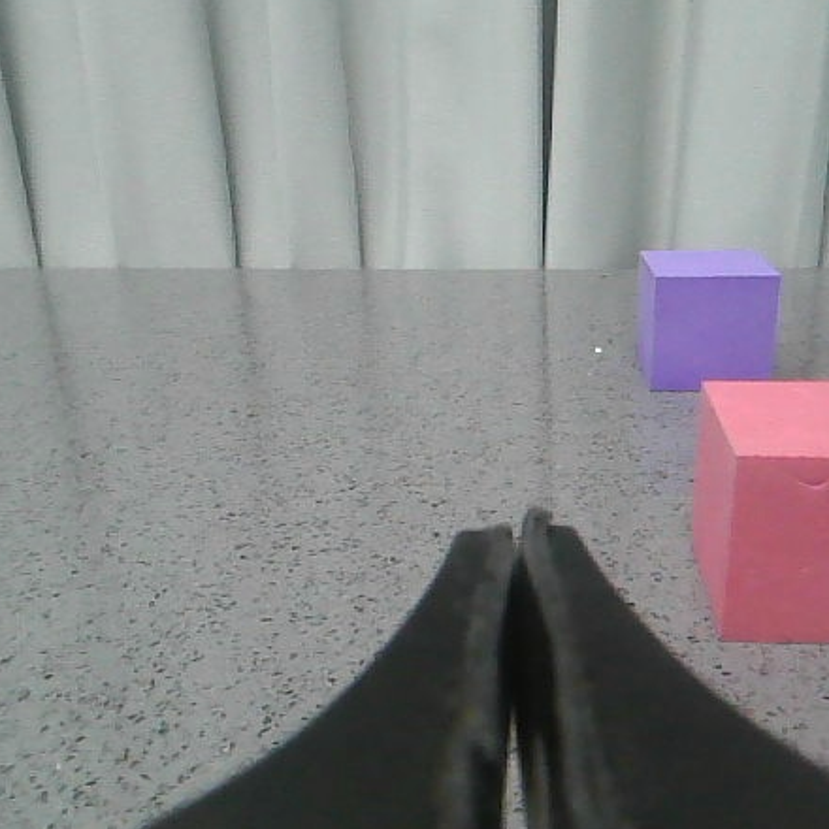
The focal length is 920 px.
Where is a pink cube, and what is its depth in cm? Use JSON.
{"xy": [824, 481], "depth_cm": 25.6}
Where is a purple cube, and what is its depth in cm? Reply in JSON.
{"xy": [707, 302], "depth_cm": 45.2}
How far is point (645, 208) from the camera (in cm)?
72.8
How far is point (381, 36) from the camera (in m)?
0.681
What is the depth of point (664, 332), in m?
0.458
